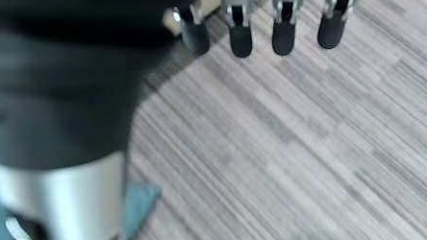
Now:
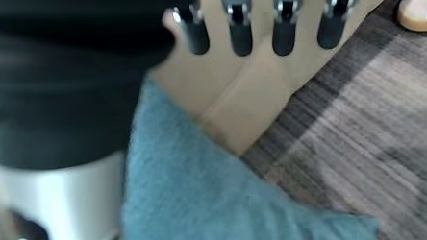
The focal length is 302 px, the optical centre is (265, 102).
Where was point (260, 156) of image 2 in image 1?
hidden
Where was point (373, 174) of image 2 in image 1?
[165, 154]
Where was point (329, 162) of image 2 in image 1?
[133, 144]
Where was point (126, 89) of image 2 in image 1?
on the gripper
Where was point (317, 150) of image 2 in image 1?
hidden
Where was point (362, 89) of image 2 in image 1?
[171, 86]
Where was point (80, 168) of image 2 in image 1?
on the gripper
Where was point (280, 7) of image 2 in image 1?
on the gripper
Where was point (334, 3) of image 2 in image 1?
on the gripper
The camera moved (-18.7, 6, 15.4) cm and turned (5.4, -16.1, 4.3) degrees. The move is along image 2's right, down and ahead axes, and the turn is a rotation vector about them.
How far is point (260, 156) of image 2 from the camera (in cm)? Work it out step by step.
Same point in image 1: hidden, so can't triangulate
Depth ~ 55.8 cm
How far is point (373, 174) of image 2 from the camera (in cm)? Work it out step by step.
Same point in image 1: (165, 154)
Lens distortion: small
Corrected for the turn = (165, 154) rotated by (-5.4, 16.1, -4.3) degrees = (257, 185)
Disparity in x = 257 - 373 = -116 px
Pixels from centre = 257 - 265 = -8 px
Depth = (focal length * move right - pixels from centre * move ahead) / disparity = (302 * (-18.7) - (-8) * 15.4) / (-116) = (-5647.4 - (-123.2)) / (-116) = -5524.2 / (-116) = 47.6 cm
